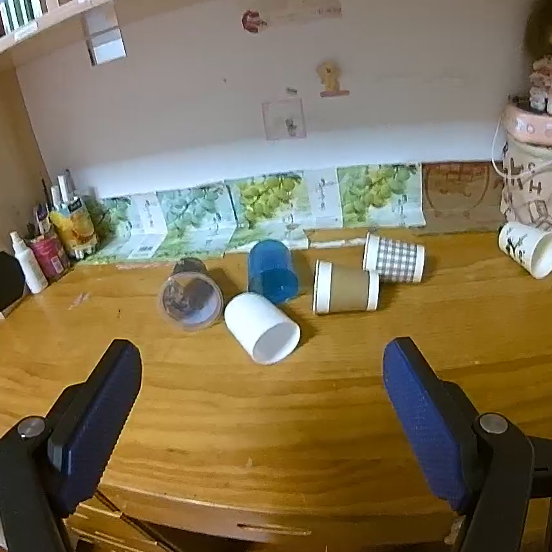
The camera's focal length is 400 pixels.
In the camera image, which way does the gripper travel when it goes straight from the blue cup near (272, 268) over to the checked cup near (395, 259): left or right?
=> Right.
Which side of the white printed cup near (530, 249), left or right in the camera view, faces away from the blue cup near (272, 268)?
=> Right.
In a left-right flipped copy of this picture, which side would the white printed cup near (530, 249) be on relative to the brown-sleeved paper cup near (345, 288), left or right?
=> Left.
If air were blown at the checked cup near (395, 259) from the photo's middle outward, which way would the checked cup near (395, 259) be pushed, right or left?
=> Right.
